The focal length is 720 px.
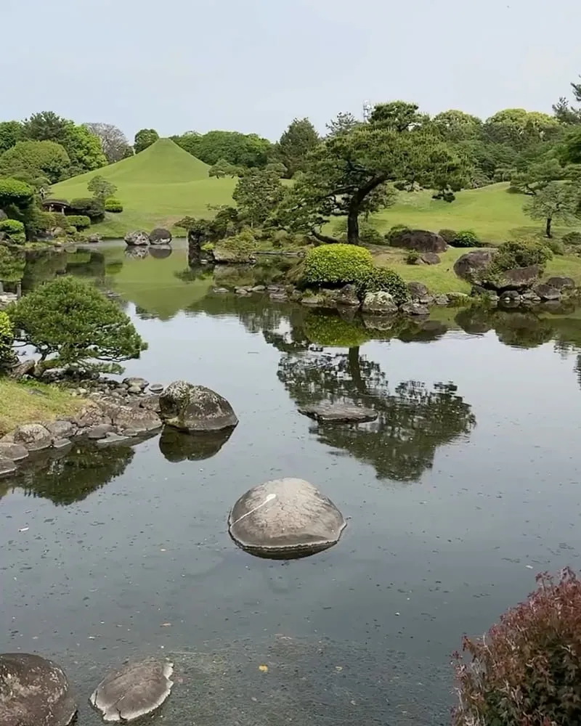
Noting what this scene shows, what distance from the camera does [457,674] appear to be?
201 inches

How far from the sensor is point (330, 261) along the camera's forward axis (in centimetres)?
3191

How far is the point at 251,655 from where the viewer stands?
7.63 m

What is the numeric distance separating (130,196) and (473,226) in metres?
42.5

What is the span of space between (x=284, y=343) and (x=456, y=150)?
1976cm

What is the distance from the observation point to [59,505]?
36.9 ft

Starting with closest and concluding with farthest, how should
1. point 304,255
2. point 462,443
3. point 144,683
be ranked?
point 144,683 → point 462,443 → point 304,255

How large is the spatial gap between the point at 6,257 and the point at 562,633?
4578 centimetres

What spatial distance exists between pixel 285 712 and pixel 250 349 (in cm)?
1602

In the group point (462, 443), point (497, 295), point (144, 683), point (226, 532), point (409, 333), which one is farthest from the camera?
point (497, 295)

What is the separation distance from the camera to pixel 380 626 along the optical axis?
8.19 meters

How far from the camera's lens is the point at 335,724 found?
21.8ft

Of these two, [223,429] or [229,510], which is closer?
[229,510]

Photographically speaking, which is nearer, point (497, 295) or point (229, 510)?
point (229, 510)

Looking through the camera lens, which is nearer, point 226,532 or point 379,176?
point 226,532

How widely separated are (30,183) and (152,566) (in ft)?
215

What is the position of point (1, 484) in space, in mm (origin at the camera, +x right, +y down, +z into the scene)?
(-4703, 1982, 11805)

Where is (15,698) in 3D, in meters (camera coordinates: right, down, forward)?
(-2.50, 3.05, 6.59)

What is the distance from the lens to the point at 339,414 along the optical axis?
15.4m

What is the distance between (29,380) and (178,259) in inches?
1354

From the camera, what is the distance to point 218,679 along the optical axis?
23.7 feet

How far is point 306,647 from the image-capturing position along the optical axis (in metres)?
7.80

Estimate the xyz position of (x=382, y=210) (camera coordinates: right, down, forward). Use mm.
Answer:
(7065, -11700, 55719)
